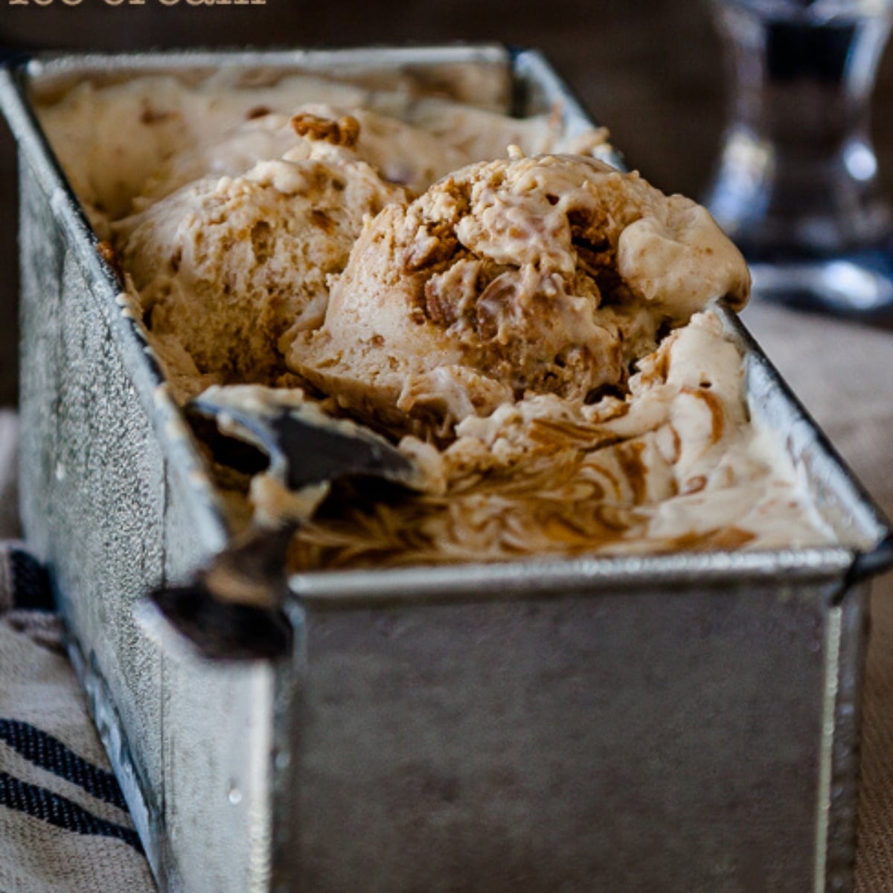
the ice cream scoop at pixel 513,293 major axis length (millimeters) ... 77
the ice cream scoop at pixel 513,293 z-depth (millimeters) ... 451
